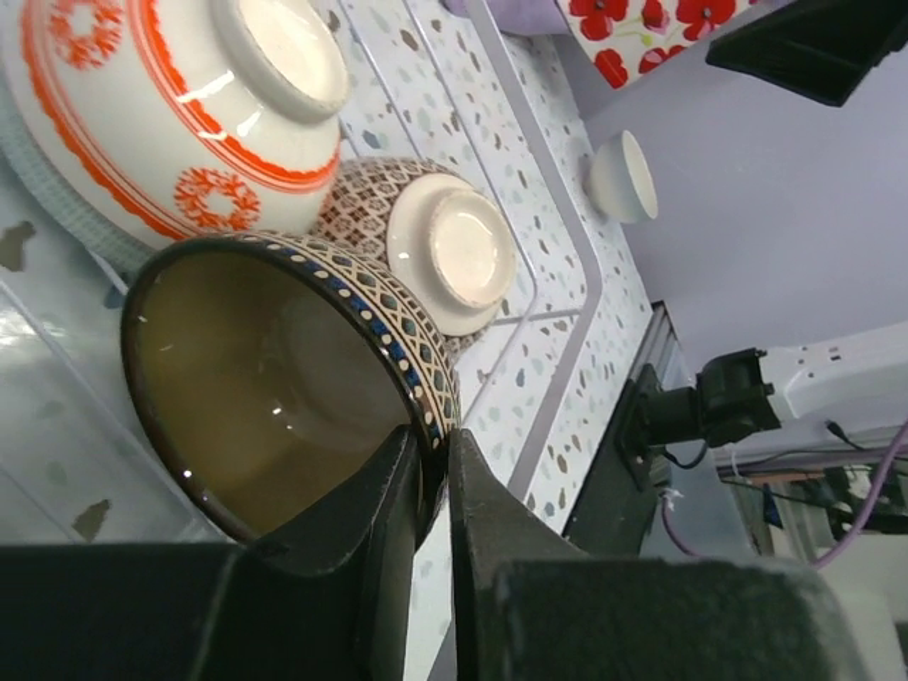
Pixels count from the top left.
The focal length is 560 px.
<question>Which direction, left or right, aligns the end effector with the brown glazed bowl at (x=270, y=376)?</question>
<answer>left</answer>
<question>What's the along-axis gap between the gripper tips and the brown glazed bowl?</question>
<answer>~1.3in</answer>
